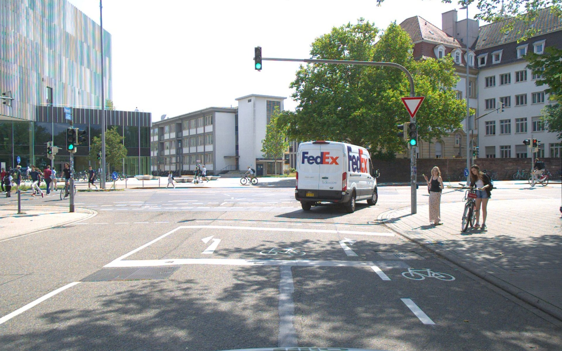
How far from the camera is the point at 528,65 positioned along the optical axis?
9.35 m

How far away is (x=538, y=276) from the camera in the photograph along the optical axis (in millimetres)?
6817

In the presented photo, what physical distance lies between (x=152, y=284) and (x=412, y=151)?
59938mm

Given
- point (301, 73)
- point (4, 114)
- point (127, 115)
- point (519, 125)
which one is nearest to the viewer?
point (301, 73)

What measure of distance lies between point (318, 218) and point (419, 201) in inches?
348

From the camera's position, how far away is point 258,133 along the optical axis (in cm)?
7864

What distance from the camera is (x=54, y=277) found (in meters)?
6.93

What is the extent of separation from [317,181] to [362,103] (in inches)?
1203

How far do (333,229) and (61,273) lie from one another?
701cm

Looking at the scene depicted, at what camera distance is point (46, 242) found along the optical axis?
36.6ft

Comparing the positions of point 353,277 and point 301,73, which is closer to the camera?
point 353,277

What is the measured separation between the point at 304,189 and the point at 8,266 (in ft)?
34.8

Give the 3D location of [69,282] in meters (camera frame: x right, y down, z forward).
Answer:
(-3.12, 1.51, 6.81)

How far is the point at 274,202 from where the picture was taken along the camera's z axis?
2203 cm

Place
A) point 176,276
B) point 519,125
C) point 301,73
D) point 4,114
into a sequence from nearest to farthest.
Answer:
point 176,276 → point 301,73 → point 4,114 → point 519,125

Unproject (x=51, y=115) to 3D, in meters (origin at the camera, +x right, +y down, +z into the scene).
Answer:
(-33.99, -7.87, 68.76)

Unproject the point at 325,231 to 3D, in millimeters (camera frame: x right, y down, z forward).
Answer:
(1055, 1458, 12353)

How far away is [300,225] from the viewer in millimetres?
13399

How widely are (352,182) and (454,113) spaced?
31354 mm

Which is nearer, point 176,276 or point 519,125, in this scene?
point 176,276

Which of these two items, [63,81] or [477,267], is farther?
[63,81]

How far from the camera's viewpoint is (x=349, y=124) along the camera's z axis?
5315 centimetres

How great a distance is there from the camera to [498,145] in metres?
67.6
